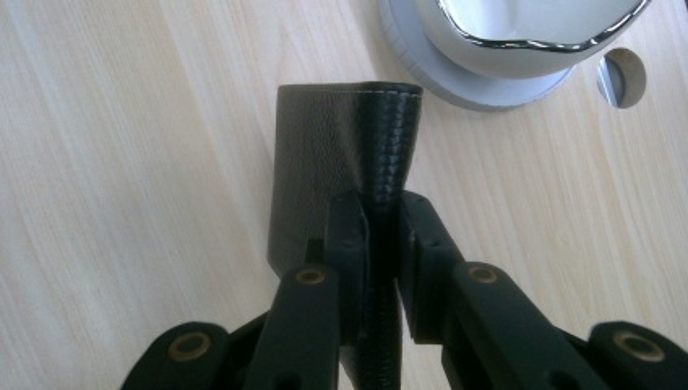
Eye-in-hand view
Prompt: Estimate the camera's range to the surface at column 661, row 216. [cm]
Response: 30.0 centimeters

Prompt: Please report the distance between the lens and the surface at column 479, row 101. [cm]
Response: 24.6 centimeters

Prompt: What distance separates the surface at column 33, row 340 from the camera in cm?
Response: 21.3 centimeters

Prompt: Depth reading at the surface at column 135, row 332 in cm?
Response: 22.4 centimeters

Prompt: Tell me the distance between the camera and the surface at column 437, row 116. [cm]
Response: 25.6 centimeters

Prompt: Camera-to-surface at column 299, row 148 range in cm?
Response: 14.0 centimeters

